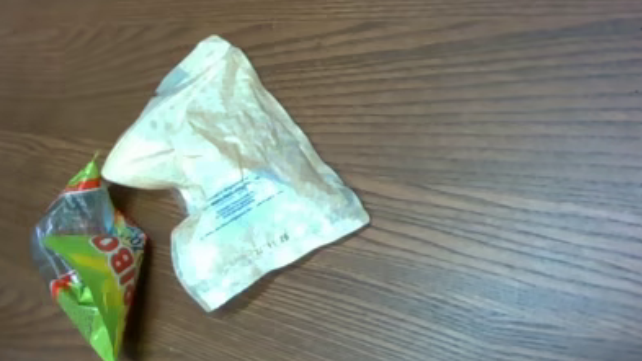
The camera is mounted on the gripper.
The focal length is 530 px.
Q1. distance camera point [82, 244]
(in inches)
A1. 15.2

Q2. what depth is point [472, 325] at
(in inches)
A2. 13.0

Q3. Which one is more in the foreground, point [41, 142] or point [268, 324]?
A3. point [268, 324]

Q4. Determine whether point [8, 317] is positioned farther from the camera than point [365, 231]. (Y/N)
A4. Y

Q5. Find the distance between point [533, 147] and the camera. (in inches)
A5. 13.6

Q6. how far is point [41, 142] from point [268, 324] in real life
(in inches)
A6. 12.9

Q7. How distant is point [82, 244] from point [472, 325] (inches)?
A7. 11.2

